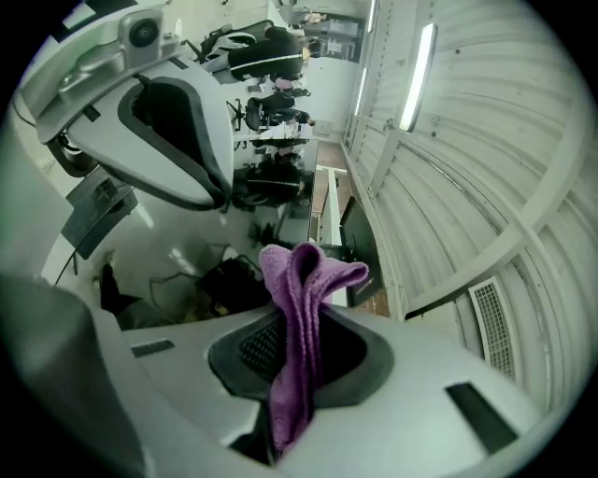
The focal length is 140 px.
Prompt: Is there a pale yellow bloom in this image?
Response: No.

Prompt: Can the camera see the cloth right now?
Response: Yes.

